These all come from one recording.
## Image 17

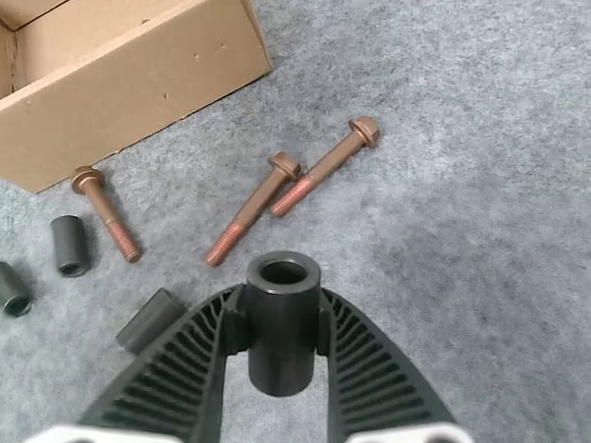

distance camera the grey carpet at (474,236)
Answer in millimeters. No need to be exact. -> 219 mm
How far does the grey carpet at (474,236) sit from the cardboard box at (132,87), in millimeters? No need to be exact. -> 207 mm
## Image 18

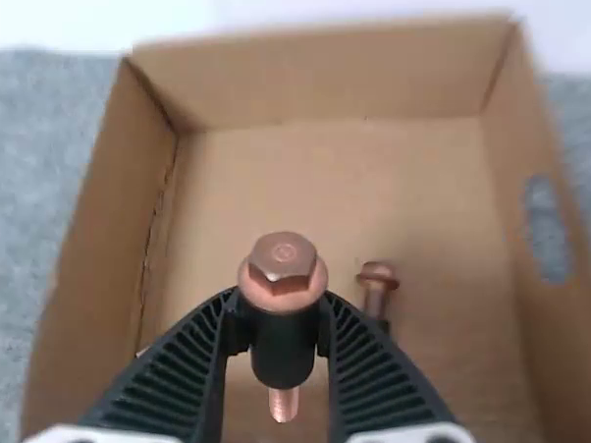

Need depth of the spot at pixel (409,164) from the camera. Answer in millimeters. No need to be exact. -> 256 mm
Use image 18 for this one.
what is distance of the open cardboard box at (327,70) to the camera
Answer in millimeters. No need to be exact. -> 232 mm
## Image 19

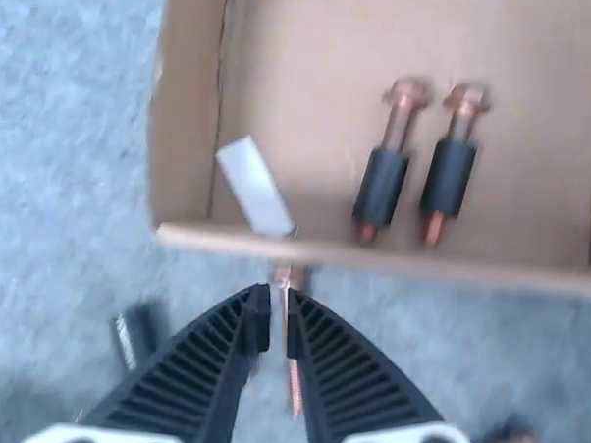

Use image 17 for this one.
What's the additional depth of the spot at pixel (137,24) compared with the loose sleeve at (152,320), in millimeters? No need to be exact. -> 120 mm
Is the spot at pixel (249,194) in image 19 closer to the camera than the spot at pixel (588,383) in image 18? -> no
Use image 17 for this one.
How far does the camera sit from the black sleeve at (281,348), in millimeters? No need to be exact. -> 107 mm
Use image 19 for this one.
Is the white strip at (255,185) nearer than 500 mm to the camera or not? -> yes
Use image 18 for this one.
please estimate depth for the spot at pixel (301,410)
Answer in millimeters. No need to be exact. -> 203 mm
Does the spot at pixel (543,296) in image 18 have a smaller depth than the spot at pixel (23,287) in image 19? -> yes
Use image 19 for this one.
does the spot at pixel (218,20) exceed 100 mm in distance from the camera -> yes
